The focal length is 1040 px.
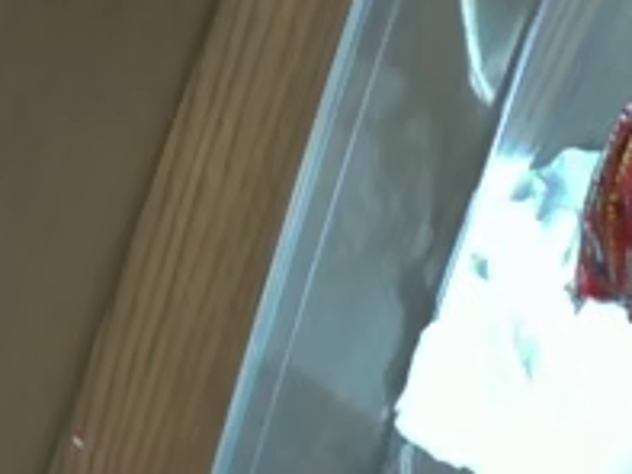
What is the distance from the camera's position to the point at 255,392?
36.4 centimetres

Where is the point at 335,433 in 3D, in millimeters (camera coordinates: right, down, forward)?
(9, 78, 420)

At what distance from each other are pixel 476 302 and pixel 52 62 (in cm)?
19.3

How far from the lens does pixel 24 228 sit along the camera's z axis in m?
0.48

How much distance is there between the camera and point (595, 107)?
38.6cm

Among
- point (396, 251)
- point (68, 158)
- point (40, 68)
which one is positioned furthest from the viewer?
point (68, 158)

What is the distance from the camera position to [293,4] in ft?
1.54

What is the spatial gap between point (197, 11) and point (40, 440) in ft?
0.75

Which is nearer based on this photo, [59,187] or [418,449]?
[418,449]

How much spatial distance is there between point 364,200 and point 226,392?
0.553 ft

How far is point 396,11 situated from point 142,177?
0.21 metres

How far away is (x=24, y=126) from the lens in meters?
0.46

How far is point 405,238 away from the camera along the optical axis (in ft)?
1.35

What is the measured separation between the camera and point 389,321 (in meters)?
0.42

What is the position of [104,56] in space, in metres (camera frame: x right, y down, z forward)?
(-0.084, -0.075, 0.468)

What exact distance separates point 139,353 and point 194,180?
9.1 cm

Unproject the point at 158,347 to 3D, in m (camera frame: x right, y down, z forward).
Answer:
(-0.071, 0.053, 0.525)

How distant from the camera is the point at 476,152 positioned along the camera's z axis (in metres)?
0.41

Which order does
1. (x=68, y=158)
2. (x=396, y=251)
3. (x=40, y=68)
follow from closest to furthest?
(x=396, y=251), (x=40, y=68), (x=68, y=158)

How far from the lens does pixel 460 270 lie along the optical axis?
413mm

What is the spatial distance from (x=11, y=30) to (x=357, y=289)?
0.16m
